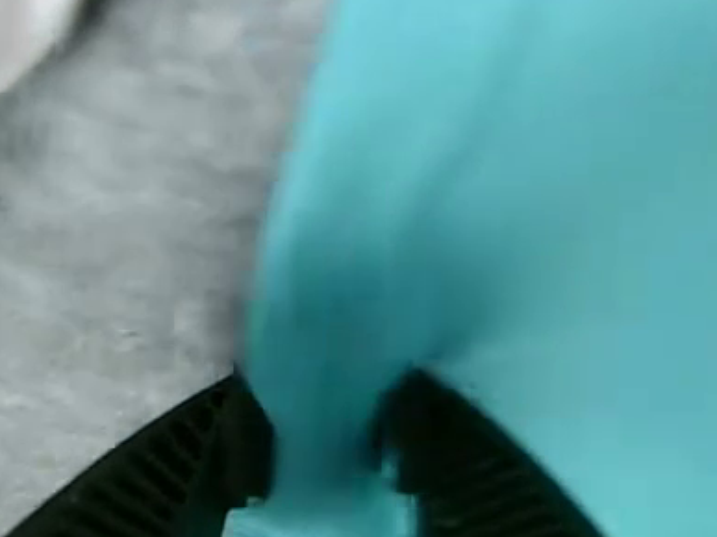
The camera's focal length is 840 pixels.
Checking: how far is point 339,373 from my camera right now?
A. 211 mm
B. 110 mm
B
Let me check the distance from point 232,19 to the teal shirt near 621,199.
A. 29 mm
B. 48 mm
B
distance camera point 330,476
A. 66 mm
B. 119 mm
B
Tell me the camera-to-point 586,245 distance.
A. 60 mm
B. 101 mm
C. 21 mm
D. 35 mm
B
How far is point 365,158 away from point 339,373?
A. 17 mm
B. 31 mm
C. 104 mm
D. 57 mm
B
